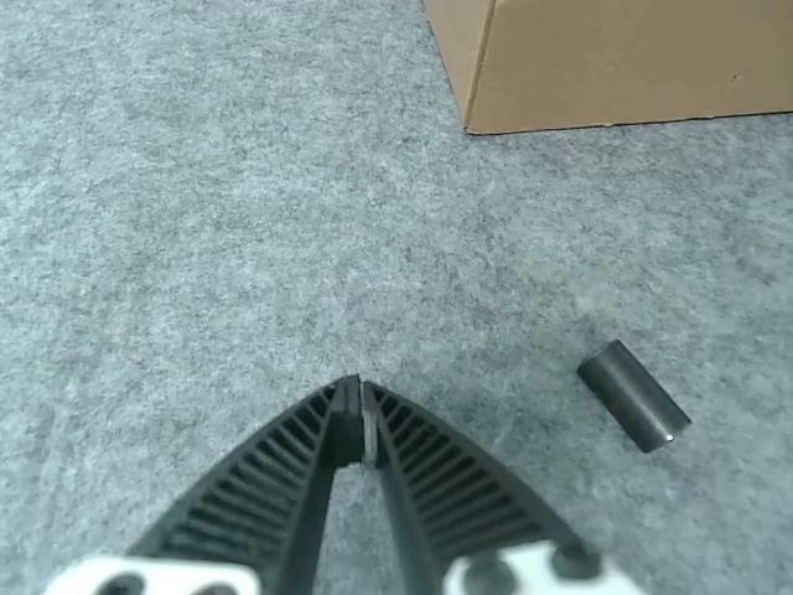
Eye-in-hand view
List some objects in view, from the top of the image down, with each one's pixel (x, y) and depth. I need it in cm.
1. brown cardboard box: [512, 65]; 22.0 cm
2. black cylinder: [651, 418]; 17.4 cm

